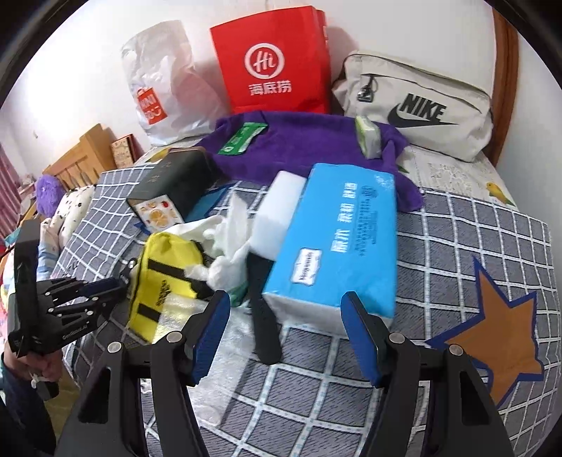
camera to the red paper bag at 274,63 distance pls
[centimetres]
33.1 centimetres

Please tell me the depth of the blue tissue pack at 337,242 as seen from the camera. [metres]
0.151 metres

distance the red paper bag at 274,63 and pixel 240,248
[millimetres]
390 millimetres

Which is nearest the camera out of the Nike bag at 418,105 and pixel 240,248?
pixel 240,248

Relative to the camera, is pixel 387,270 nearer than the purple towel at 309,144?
yes

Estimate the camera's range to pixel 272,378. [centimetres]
14.8 centimetres

